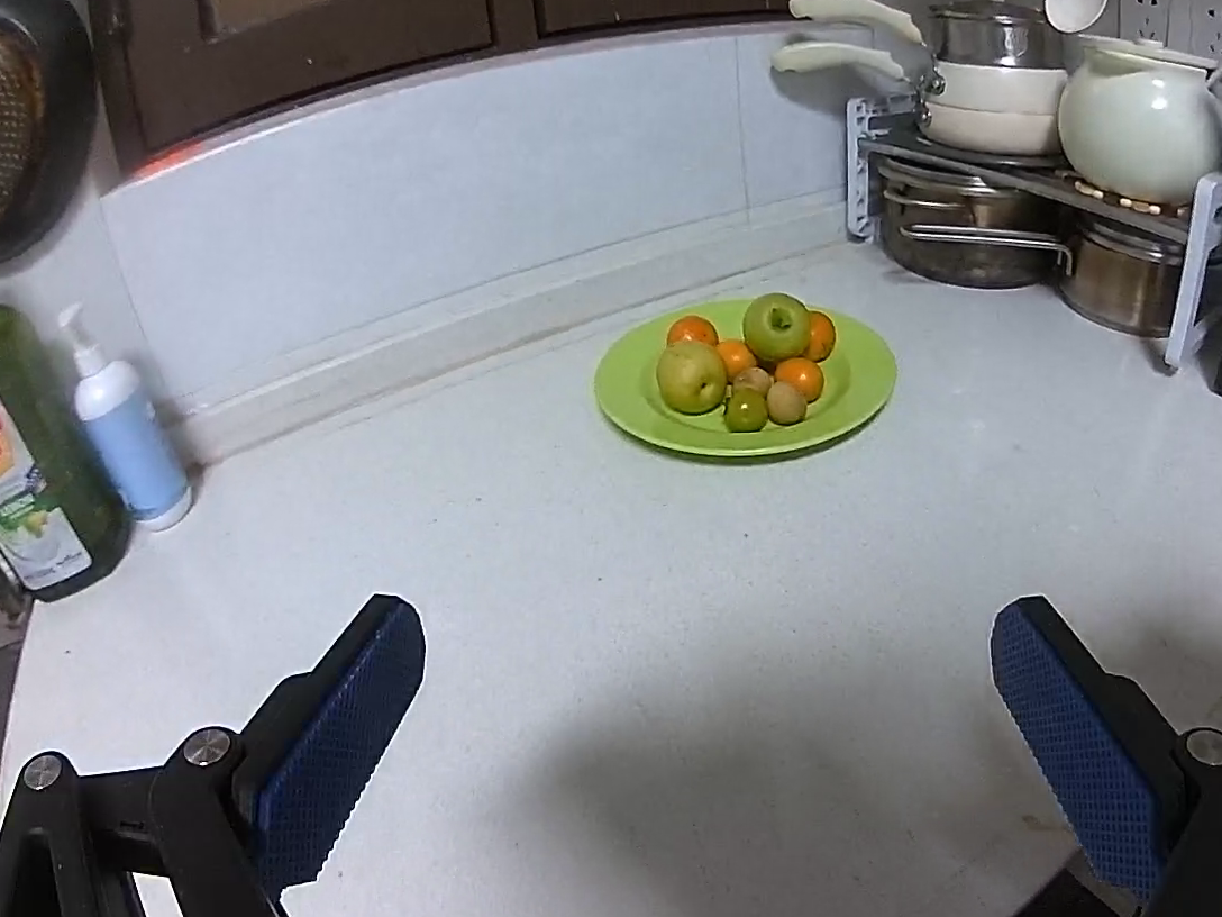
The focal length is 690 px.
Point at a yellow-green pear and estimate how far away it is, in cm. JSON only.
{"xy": [691, 379], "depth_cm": 46.5}
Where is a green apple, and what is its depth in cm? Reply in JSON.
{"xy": [775, 325], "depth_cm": 47.8}
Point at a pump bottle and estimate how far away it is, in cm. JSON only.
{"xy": [127, 429], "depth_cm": 37.0}
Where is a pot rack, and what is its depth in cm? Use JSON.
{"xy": [1109, 200], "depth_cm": 47.8}
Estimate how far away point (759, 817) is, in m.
0.243
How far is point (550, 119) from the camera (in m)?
0.550
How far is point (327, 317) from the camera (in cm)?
51.6
